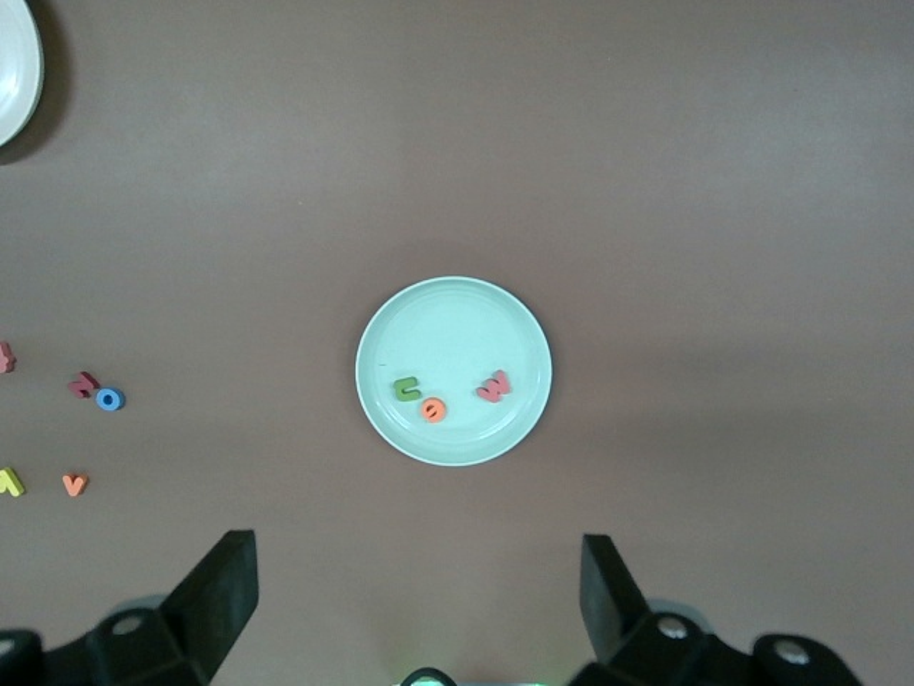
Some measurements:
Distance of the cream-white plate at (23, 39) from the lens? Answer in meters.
The cream-white plate at (23, 39) sits about 0.507m away.
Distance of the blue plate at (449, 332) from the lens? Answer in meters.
The blue plate at (449, 332) sits about 0.571m away.
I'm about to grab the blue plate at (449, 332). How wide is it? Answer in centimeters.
Around 19.8cm, I'd say.
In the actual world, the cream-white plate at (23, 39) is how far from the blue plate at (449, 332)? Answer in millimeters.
Best guess: 478mm.
